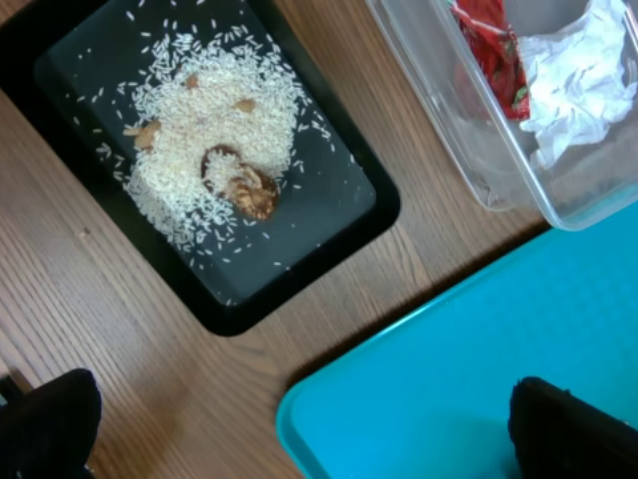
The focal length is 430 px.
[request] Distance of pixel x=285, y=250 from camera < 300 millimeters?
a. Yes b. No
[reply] b
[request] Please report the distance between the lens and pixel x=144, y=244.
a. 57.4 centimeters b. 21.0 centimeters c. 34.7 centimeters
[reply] c
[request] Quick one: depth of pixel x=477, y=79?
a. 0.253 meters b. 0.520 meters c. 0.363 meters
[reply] a
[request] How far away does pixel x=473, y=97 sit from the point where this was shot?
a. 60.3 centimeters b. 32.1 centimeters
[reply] b
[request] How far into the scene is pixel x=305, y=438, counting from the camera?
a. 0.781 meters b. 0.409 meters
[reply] b
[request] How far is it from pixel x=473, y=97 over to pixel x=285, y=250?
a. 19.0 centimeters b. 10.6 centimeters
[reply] a
